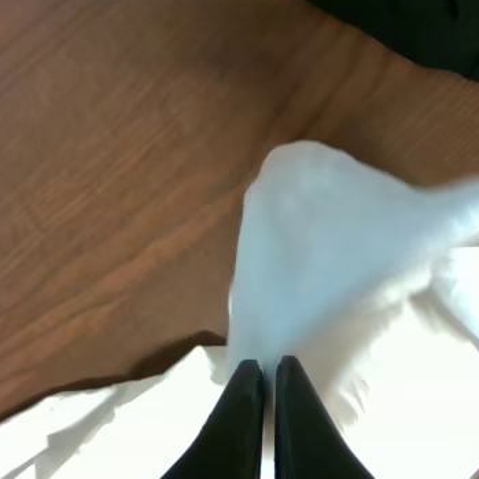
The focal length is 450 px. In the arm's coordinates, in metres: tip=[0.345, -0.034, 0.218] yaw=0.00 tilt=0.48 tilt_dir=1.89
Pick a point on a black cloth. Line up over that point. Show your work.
Black cloth: pixel (452, 19)
Where the gripper would land: (322, 287)
Gap right in the picture ≈ 0.082 m
Gap up in the picture ≈ 0.171 m
Picture right, in the arm's axes = (cos(yaw), sin(yaw)) = (cos(0.00), sin(0.00)) = (1.000, 0.000)
Picture up, in the arm's axes = (-sin(yaw), cos(yaw)) = (0.000, 1.000)
Move = gap right * picture right + gap up * picture up = 0.082 * (1.000, 0.000) + 0.171 * (0.000, 1.000) = (0.082, 0.171) m
New position = tip + move = (0.345, -0.034) + (0.082, 0.171) = (0.427, 0.137) m
Length of the move = sqrt(0.082^2 + 0.171^2) = 0.190 m
Lined up already (within 0.02 m)? 0.190 >= 0.02, so no
